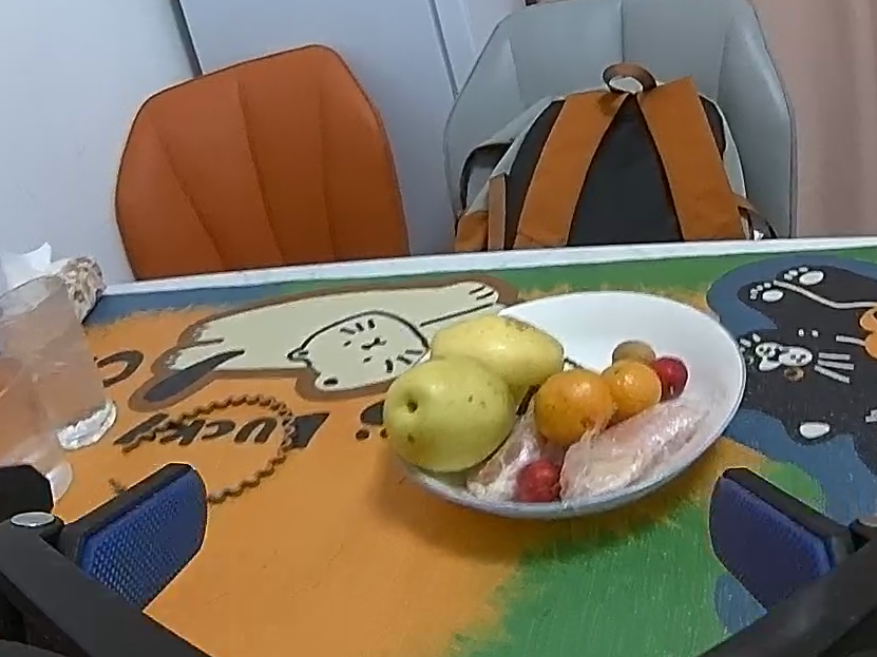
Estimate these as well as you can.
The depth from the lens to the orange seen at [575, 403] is 408 mm.
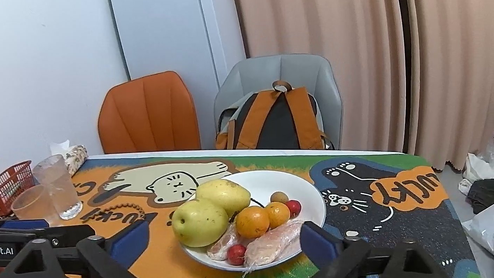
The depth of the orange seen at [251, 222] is 315 mm.
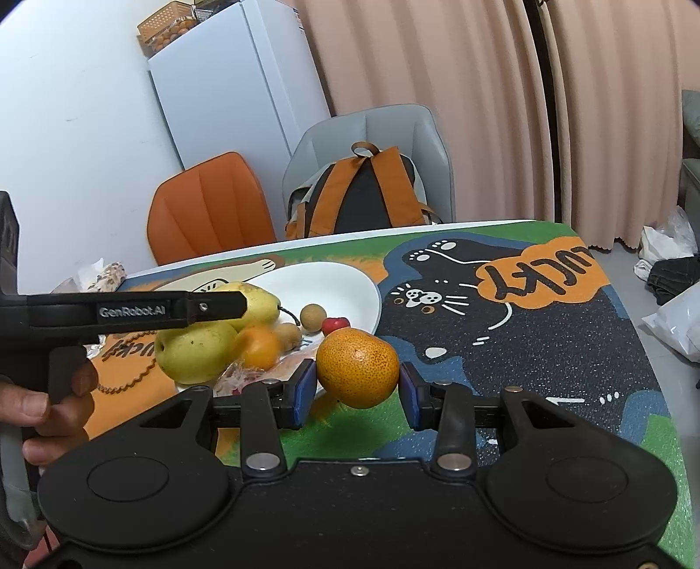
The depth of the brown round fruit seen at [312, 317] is 307 mm.
